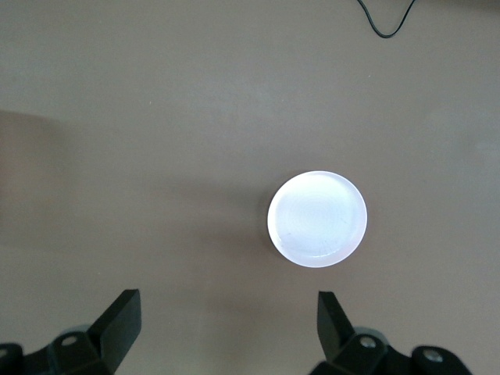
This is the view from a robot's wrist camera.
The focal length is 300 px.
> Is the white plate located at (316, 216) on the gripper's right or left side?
Right.
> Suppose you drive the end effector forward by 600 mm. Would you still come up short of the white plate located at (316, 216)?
No.
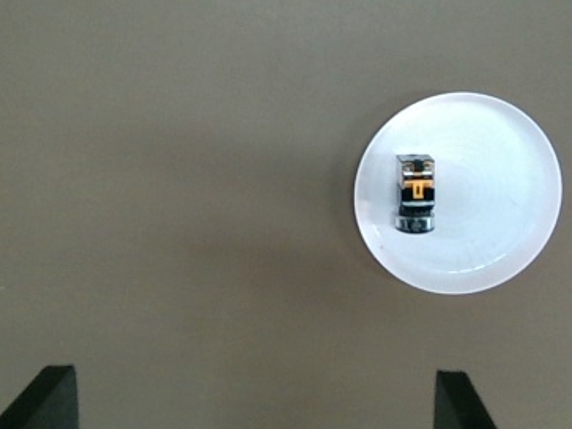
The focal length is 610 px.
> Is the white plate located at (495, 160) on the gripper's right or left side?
Right.
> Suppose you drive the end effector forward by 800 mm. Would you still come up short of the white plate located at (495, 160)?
No.
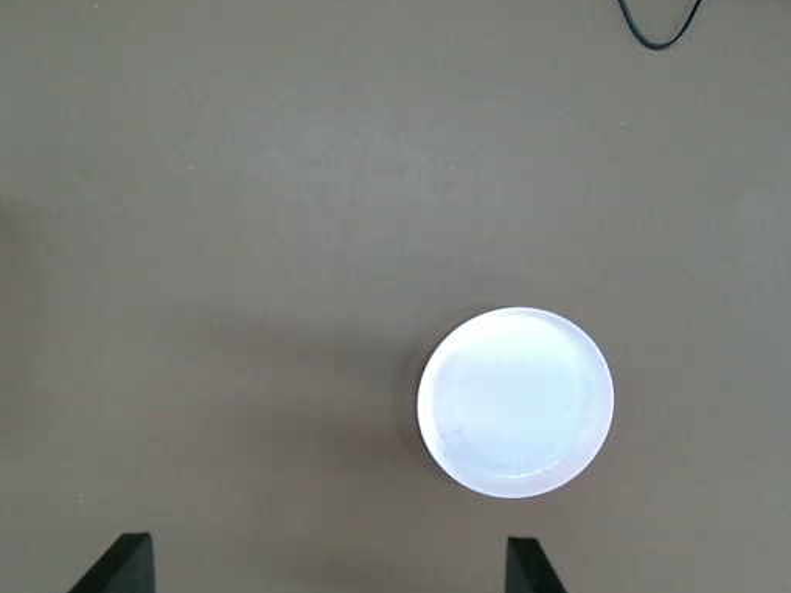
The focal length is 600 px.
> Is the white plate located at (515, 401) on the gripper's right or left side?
Right.
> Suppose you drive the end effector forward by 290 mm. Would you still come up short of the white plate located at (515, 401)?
Yes.
